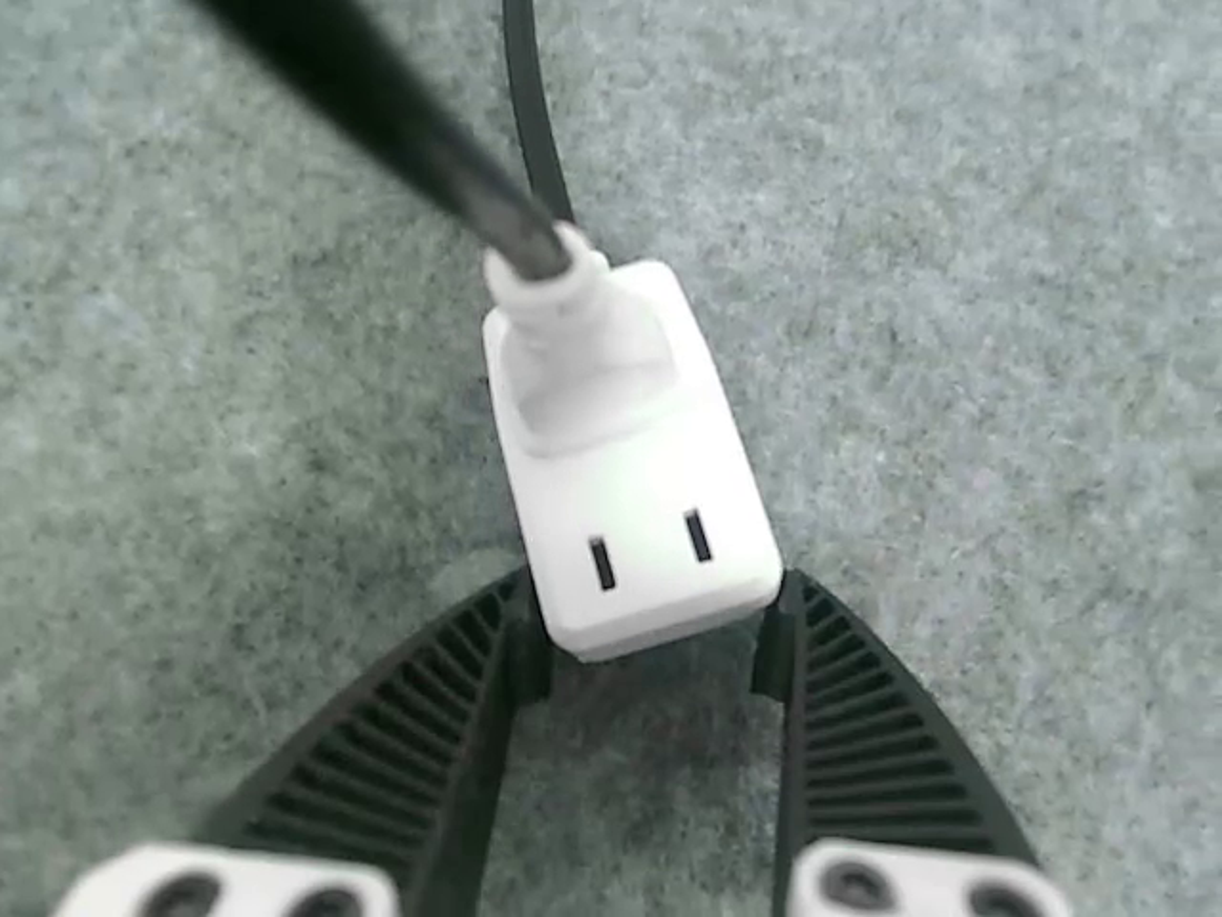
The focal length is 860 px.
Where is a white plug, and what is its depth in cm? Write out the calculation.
Position in the image: (646, 533)
Endpoints: (507, 467), (724, 398)
Size in pixels = √((724 − 507)² + (467 − 398)²) = 228 px
Real size ≈ 2.8 cm
Distance from the camera = focal length × real size / size in pixels = 860 × 2.8 / 228 = 10.6 cm
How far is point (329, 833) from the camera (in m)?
0.080
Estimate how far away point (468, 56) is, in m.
0.151
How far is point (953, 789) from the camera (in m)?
0.086
